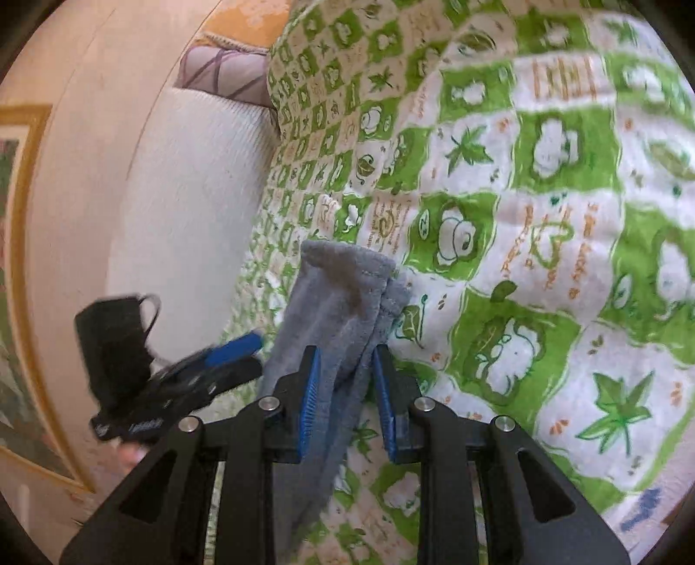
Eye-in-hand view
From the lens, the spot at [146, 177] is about 43.0 cm away.
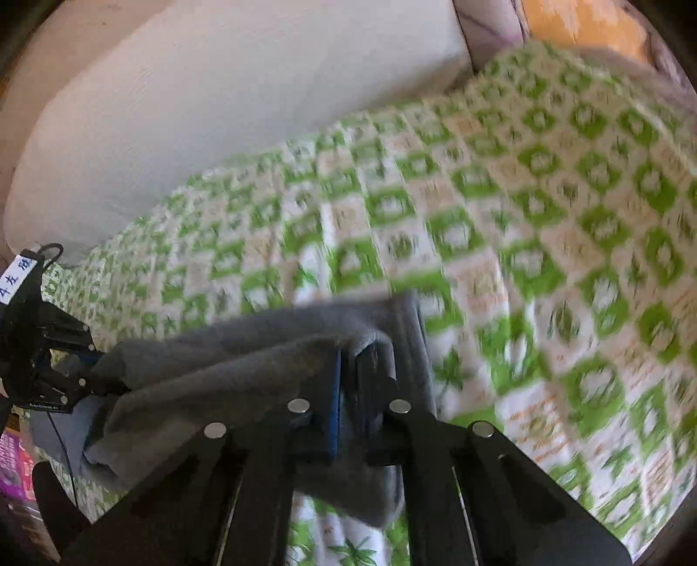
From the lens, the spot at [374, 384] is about 9.1 cm away.
